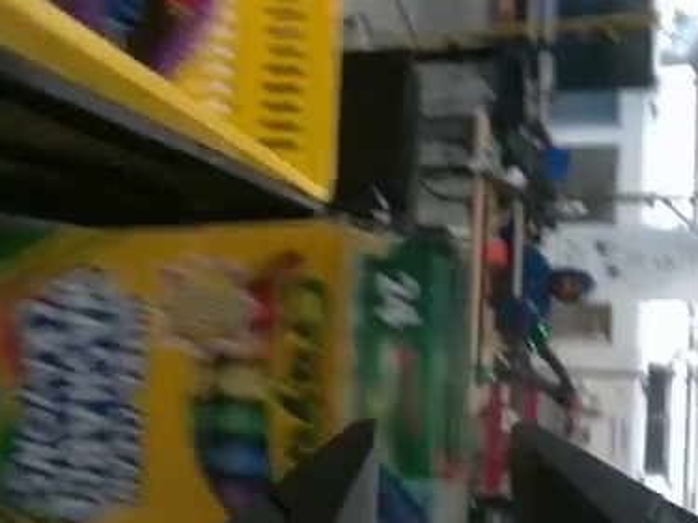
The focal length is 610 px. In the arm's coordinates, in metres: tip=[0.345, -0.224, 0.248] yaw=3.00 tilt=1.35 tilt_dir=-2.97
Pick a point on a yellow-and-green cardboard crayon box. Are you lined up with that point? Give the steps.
Yellow-and-green cardboard crayon box: pixel (152, 383)
Going straight down, the gripper lands at: (38, 420)
Offset right in the image: about 0.008 m
Offset up in the image: about 0.007 m
Image right, in the arm's axes = (cos(yaw), sin(yaw)) = (cos(3.00), sin(3.00)) = (-0.990, 0.141)
Image up, in the arm's axes = (-sin(yaw), cos(yaw)) = (-0.141, -0.990)
Move = offset right * image right + offset up * image up = 0.008 * (-0.990, 0.141) + 0.007 * (-0.141, -0.990) = (-0.009, -0.006) m
Goal = tip + move = (0.345, -0.224) + (-0.009, -0.006) = (0.336, -0.230) m
Distance to move = sqrt((-0.009)^2 + (-0.006)^2) = 0.011 m
Lined up (within 0.02 m)? 0.011 < 0.02, so yes
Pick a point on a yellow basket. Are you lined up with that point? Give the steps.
Yellow basket: pixel (247, 101)
Going straight down, the gripper lands at: (38, 420)
Offset right in the image: about 0.108 m
Offset up in the image: about 0.102 m
Image right, in the arm's axes = (cos(yaw), sin(yaw)) = (cos(3.00), sin(3.00)) = (-0.990, 0.141)
Image up, in the arm's axes = (-sin(yaw), cos(yaw)) = (-0.141, -0.990)
Move = offset right * image right + offset up * image up = 0.108 * (-0.990, 0.141) + 0.102 * (-0.141, -0.990) = (-0.121, -0.086) m
Goal = tip + move = (0.345, -0.224) + (-0.121, -0.086) = (0.224, -0.310) m
Distance to move = sqrt((-0.121)^2 + (-0.086)^2) = 0.148 m
Lined up (within 0.02 m)? 0.148 >= 0.02, so no
